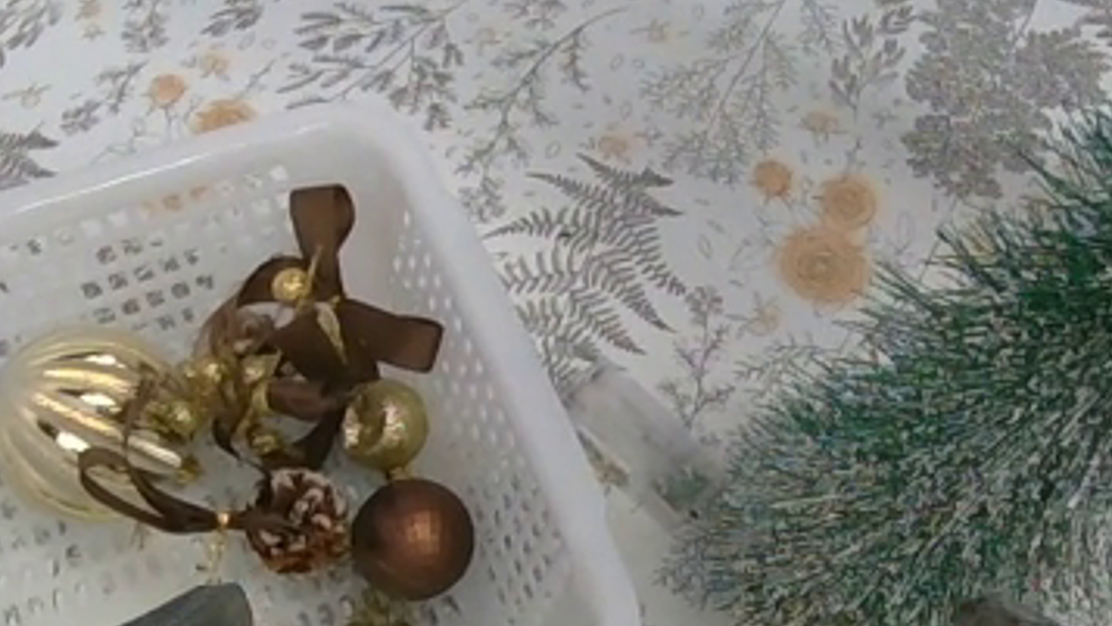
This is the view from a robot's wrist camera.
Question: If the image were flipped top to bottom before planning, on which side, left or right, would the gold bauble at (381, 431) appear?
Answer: left

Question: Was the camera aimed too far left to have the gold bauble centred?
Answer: no

